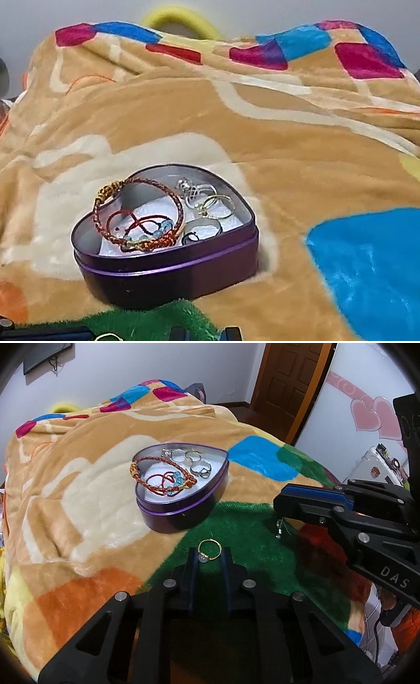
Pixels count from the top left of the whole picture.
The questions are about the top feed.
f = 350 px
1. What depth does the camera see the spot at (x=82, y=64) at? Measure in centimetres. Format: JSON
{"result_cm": 61.5}
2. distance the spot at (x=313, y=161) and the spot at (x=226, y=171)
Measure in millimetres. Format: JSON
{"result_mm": 68}
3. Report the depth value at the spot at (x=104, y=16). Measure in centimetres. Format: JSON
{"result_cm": 138.2}
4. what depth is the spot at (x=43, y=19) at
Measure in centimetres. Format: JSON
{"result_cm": 139.7}
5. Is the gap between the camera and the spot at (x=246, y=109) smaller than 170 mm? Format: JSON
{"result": false}
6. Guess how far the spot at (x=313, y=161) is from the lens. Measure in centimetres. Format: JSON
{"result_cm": 26.4}
